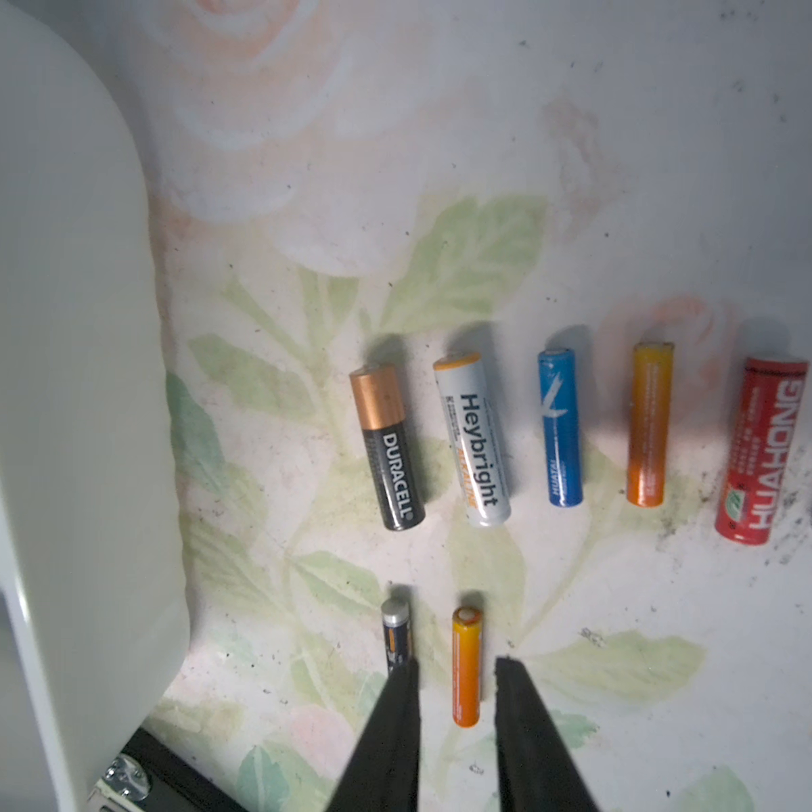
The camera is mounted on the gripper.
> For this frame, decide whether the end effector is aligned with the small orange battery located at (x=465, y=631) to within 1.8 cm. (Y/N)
N
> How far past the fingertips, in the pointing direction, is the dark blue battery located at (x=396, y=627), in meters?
0.050 m
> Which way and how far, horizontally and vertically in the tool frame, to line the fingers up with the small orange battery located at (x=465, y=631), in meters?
right by 0.007 m and down by 0.043 m
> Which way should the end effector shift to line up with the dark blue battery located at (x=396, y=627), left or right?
left
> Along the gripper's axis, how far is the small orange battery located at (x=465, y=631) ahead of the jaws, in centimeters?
4.7 cm
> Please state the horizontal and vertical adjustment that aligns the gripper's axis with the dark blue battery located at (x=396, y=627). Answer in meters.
left by 0.017 m and down by 0.046 m
